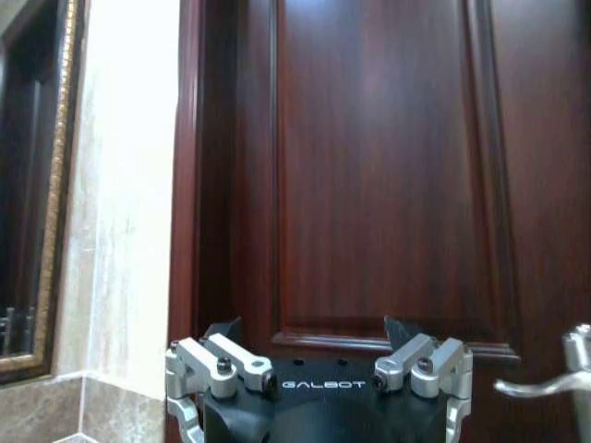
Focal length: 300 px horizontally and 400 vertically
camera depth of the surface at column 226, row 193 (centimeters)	73.6
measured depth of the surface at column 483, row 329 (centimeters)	43.7
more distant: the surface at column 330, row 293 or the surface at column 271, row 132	surface at column 271, row 132
